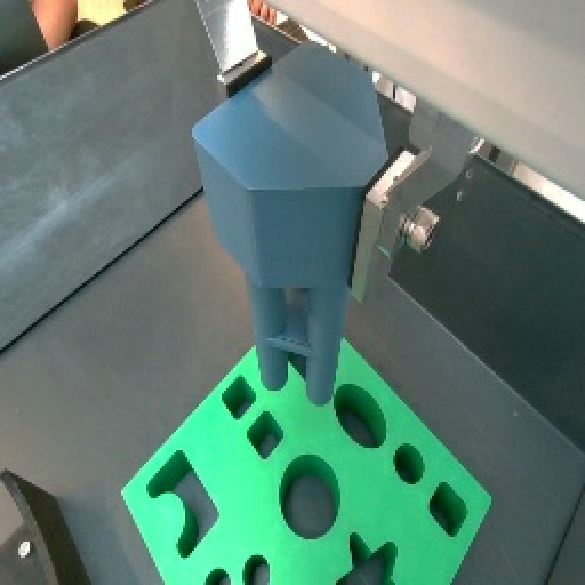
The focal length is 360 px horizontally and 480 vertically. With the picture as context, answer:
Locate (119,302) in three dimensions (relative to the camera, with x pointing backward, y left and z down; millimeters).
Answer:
(-463, 216, 10)

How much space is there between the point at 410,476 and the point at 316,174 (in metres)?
0.306

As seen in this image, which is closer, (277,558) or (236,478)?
(277,558)

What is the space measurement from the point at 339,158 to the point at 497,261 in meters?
0.296

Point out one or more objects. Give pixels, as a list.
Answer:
- rods (293, 350)

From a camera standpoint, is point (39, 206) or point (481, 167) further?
point (39, 206)

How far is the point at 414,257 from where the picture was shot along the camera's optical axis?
16.59 inches

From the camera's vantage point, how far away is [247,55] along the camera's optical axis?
137 millimetres

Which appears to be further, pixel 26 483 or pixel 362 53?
pixel 26 483

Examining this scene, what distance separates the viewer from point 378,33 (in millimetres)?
75

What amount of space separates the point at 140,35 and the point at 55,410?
0.390 m

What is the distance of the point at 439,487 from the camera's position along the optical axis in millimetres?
317

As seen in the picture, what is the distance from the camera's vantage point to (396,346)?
16.68 inches

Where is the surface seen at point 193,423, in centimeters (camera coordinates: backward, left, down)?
(-33.8, 8.8, 9.4)

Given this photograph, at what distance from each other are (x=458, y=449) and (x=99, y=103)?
0.544 meters

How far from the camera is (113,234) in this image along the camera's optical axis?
1.611 ft

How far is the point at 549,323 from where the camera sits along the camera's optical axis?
13.05 inches

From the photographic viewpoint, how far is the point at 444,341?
1.392ft
